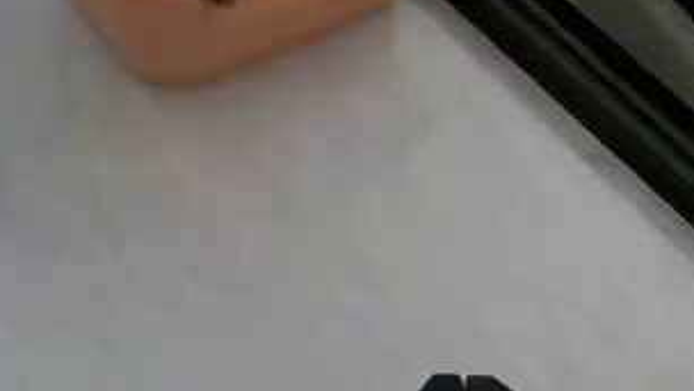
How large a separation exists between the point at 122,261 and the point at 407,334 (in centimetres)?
10.2

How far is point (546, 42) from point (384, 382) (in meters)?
0.170

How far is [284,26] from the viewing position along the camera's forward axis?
0.982 ft

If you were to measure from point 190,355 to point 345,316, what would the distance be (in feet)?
0.180

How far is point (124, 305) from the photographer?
0.823 ft

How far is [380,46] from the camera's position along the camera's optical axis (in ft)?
1.085

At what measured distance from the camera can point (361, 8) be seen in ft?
1.063

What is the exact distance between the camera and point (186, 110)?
297 millimetres

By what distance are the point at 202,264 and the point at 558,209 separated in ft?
0.471

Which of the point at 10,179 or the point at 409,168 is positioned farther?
the point at 409,168

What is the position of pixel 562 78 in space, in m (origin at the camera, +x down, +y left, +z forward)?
(-0.050, -0.094, 0.325)

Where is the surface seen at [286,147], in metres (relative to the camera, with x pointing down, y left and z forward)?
(-0.018, 0.023, 0.295)

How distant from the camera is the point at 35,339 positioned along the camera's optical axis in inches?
9.45

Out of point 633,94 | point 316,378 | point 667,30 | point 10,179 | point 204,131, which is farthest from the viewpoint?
point 667,30

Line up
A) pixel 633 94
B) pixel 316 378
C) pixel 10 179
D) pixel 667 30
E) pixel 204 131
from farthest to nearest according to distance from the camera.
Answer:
1. pixel 667 30
2. pixel 633 94
3. pixel 204 131
4. pixel 10 179
5. pixel 316 378

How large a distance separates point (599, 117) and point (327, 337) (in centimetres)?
15.8

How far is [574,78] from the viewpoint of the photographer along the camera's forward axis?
1.058 feet

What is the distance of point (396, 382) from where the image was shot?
25.1cm

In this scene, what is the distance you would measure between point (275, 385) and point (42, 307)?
0.080 meters

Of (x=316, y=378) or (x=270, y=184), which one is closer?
(x=316, y=378)

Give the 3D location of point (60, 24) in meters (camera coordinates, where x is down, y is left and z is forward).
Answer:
(-0.067, 0.113, 0.309)

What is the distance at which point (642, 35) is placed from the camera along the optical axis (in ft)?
5.380
